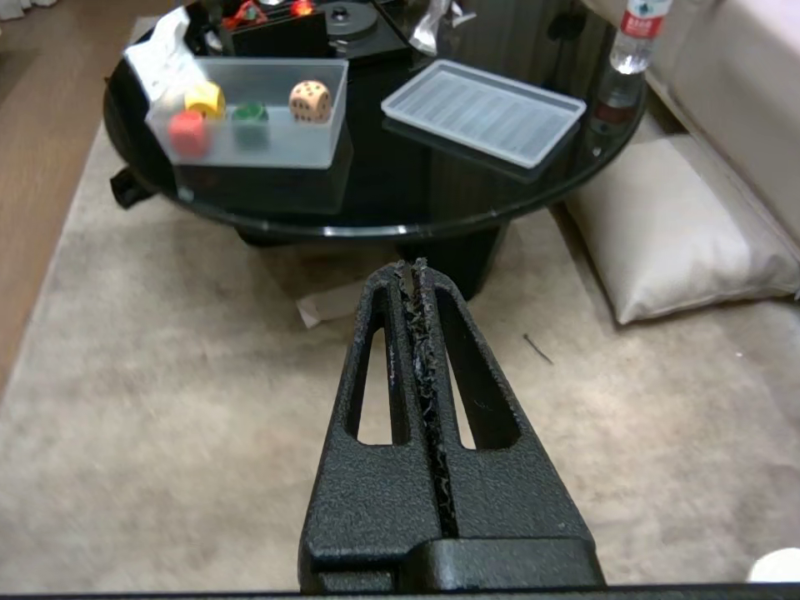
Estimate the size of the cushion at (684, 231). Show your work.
True size: about 30.7 cm
Edge pixels: (597, 269), (745, 206)
Apparent size = sqrt((745 - 597)^2 + (269 - 206)^2) = 161 px
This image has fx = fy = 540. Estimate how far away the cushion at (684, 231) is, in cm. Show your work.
Depth = focal length * true size / apparent size = 540 * 30.7 / 161 = 103.0 cm
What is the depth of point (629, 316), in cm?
102.2
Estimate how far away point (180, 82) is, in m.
0.83
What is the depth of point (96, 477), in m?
0.93
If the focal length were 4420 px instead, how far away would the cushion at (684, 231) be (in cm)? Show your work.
Depth = focal length * true size / apparent size = 4420 * 30.7 / 161 = 842.8 cm
